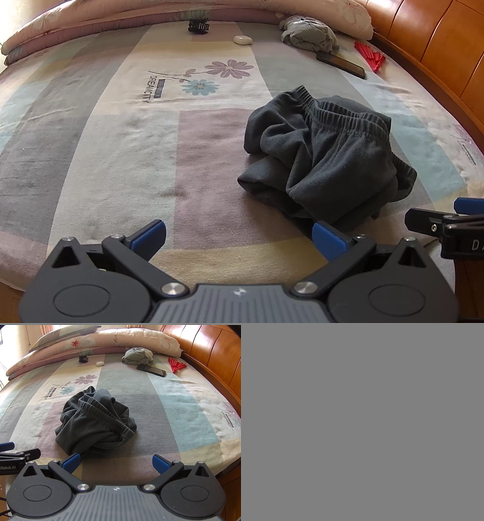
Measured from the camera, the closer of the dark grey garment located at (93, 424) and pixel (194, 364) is the dark grey garment located at (93, 424).
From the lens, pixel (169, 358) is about 66.1 centimeters away.
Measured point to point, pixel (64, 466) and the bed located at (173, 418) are 32.6 centimeters apart.
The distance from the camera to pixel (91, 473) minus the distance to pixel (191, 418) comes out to -8.6 centimeters.
